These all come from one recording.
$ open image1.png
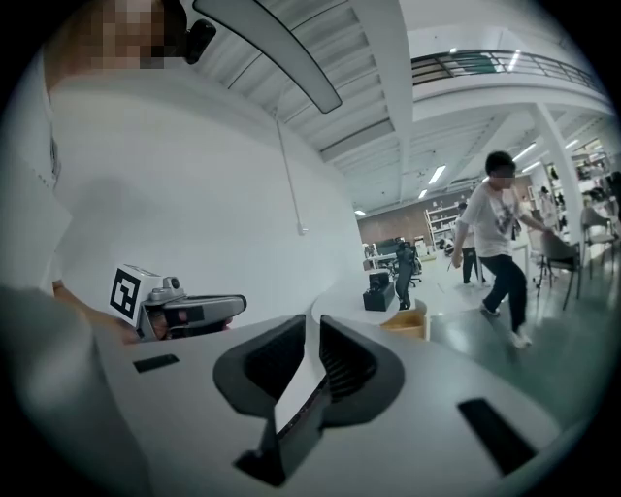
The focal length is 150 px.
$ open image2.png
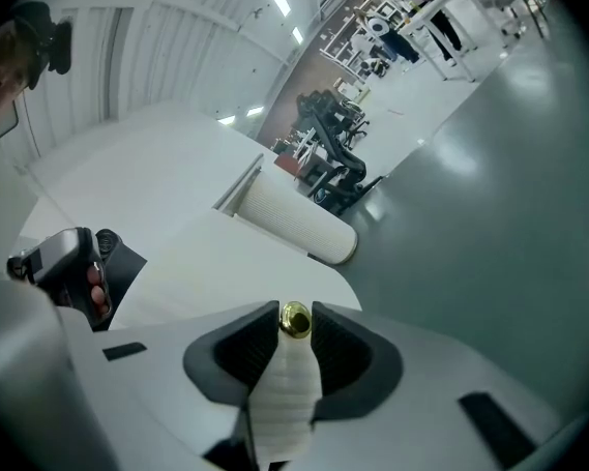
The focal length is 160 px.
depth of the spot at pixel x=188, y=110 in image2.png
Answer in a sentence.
The camera is separated from the spot at pixel x=188, y=110 in image2.png by 1.490 m.
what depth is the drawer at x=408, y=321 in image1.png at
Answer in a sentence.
The z-distance from the camera to the drawer at x=408, y=321 in image1.png is 0.811 m.
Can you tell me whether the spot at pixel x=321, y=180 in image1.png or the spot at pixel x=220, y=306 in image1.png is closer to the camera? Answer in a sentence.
For the spot at pixel x=321, y=180 in image1.png versus the spot at pixel x=220, y=306 in image1.png, closer to the camera is the spot at pixel x=220, y=306 in image1.png.
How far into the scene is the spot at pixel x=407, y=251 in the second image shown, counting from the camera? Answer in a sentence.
The z-distance from the camera to the spot at pixel x=407, y=251 in the second image shown is 0.585 m.
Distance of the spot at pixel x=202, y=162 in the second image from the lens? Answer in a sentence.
Along the camera's viewing axis, the spot at pixel x=202, y=162 in the second image is 1.180 m out.
